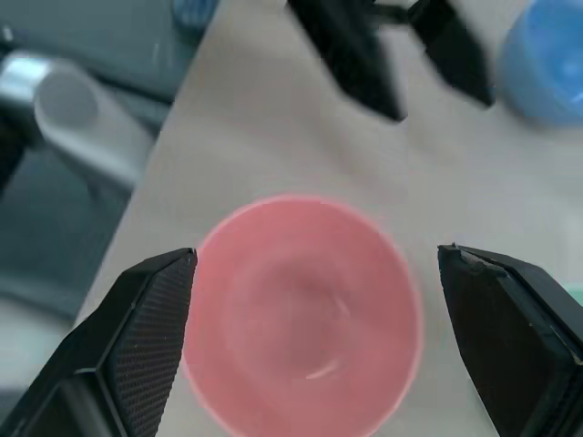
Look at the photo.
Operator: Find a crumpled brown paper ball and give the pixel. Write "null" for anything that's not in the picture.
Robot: null
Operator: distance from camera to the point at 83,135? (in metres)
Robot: 0.404 m
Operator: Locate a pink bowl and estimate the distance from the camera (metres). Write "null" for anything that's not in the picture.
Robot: 305,314, 0.244 m
